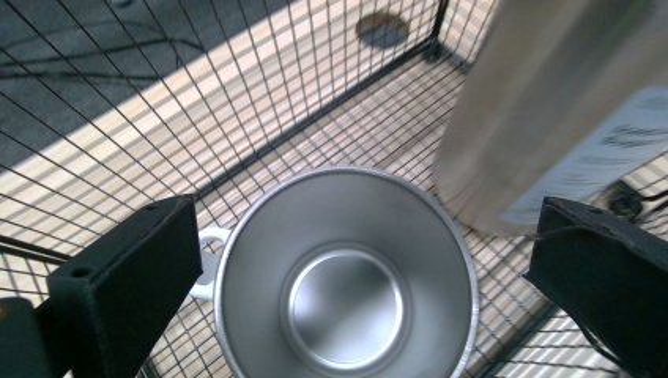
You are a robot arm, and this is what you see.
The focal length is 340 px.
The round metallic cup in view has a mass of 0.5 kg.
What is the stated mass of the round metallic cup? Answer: The stated mass of the cup is 0.5 kg.
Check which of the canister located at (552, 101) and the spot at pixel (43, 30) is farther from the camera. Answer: The spot at pixel (43, 30).
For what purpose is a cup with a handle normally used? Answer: It is normally used for holding and drinking beverages.
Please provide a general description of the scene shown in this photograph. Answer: The view looks down into a black wire basket that holds an open metallic cup with a light-coloured handle and a blurry silver object bearing a pale label. Two dark gripper fingers extend into the view from the left and right. A pale striped surface lies beneath the wire mesh, and a dark grey area with a cable is visible at the upper left.
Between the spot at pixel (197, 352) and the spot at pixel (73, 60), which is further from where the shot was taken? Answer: The spot at pixel (73, 60).
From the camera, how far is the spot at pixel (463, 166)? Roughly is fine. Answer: 18 centimetres.
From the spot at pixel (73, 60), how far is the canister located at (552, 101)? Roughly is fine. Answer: 151 centimetres.
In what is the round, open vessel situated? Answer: In a black wire basket.
